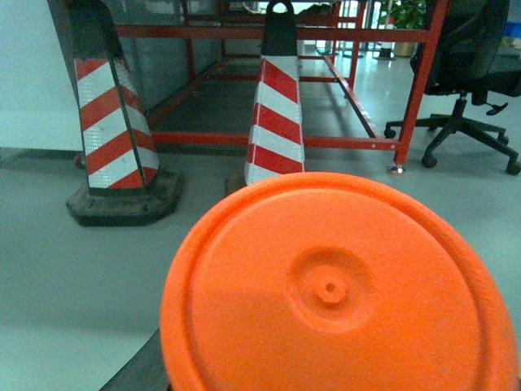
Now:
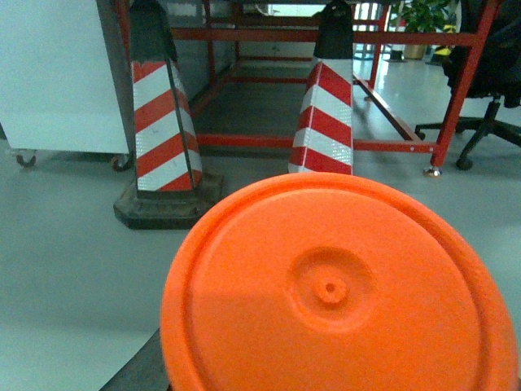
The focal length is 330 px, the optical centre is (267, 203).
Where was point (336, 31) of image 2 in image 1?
[278, 28]
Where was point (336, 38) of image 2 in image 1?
[279, 35]
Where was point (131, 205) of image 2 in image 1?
[83, 202]
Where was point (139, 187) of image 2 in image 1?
[90, 185]
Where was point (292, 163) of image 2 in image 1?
[247, 160]
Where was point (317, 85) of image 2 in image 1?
[262, 81]
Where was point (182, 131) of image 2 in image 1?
[130, 129]
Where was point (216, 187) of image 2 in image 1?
[171, 185]
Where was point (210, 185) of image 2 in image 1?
[164, 182]
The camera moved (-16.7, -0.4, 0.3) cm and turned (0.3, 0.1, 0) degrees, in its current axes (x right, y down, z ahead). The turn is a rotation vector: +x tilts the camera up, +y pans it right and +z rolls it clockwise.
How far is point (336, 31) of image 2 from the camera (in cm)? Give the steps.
In image 1: (278, 28)
Lens distortion: small
With the camera's turn undone = (278, 28) rotated by (-0.3, -0.1, 0) degrees = (277, 30)
Parallax in x = 277 − 336 = -59 px
Pixels from centre = 277 − 267 = 10 px
Depth = (focal length × move right − pixels from centre × move ahead) ÷ parallax = (330 × (-16.7) − 10 × 0.3) ÷ (-59) = (-5511 − 3) ÷ (-59) = -5514 ÷ (-59) = 93.5 cm
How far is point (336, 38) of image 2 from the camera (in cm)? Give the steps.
In image 1: (279, 35)
Lens distortion: small
With the camera's turn undone = (279, 35) rotated by (-0.3, -0.1, 0) degrees = (278, 37)
Parallax in x = 278 − 336 = -58 px
Pixels from centre = 278 − 267 = 11 px
Depth = (focal length × move right − pixels from centre × move ahead) ÷ parallax = (330 × (-16.7) − 11 × 0.3) ÷ (-58) = (-5511 − 3.3) ÷ (-58) = -5514.3 ÷ (-58) = 95.1 cm
